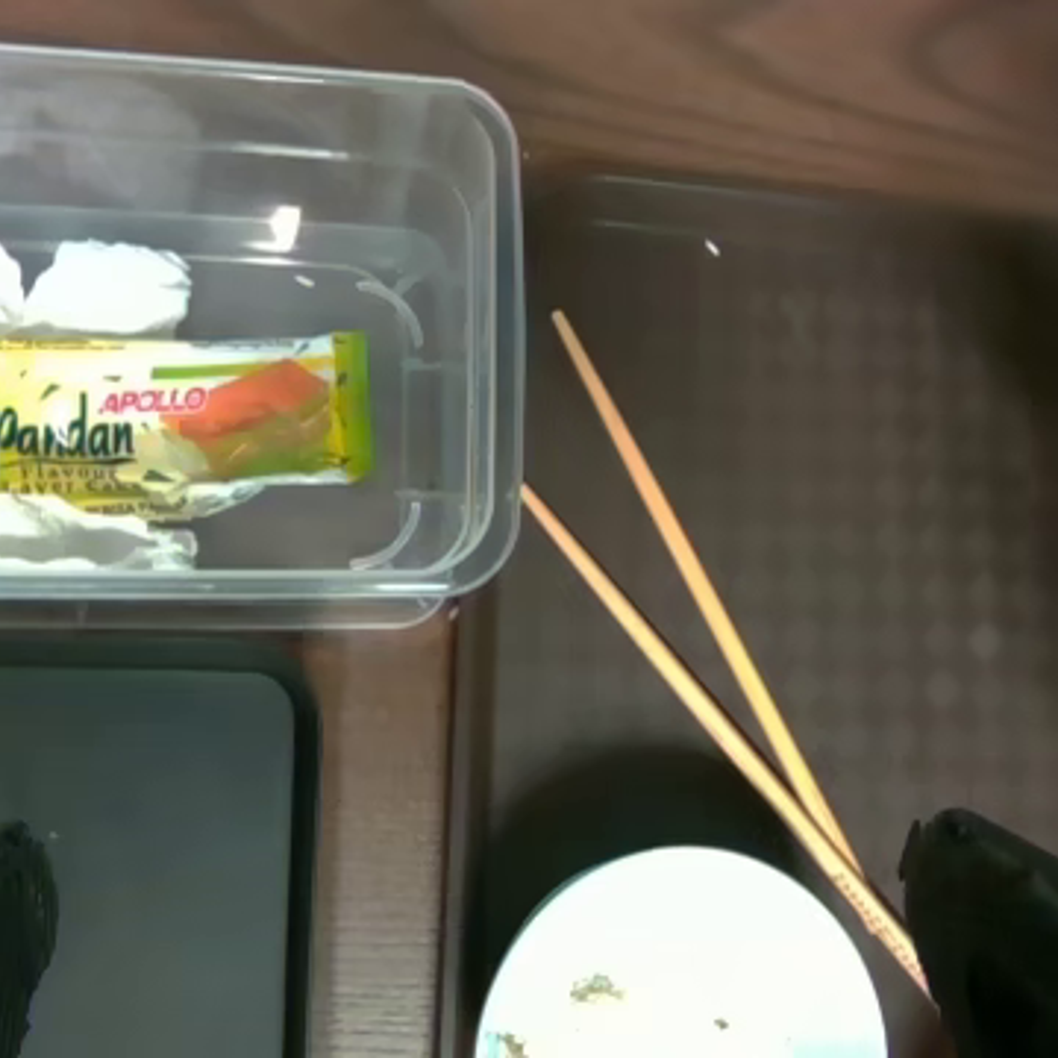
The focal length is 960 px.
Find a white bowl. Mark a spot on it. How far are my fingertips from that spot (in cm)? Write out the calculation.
Where the fingertips would meet: pixel (460, 868), depth ~ 9.5 cm
White bowl: pixel (683, 956), depth ~ 30.4 cm
Forward = object depth - fingertip depth = 30.4 - 9.5 = 20.9 cm
Right of the fingertips ~ 6.9 cm
Down from the fingertips ~ 10.2 cm
Total distance = sqrt(forward**2 + right**2 + down**2) = sqrt(20.9**2 + 6.9**2 + 10.2**2) = 24.3 cm
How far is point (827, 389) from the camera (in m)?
0.35
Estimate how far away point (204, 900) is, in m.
0.30
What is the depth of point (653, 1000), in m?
0.30
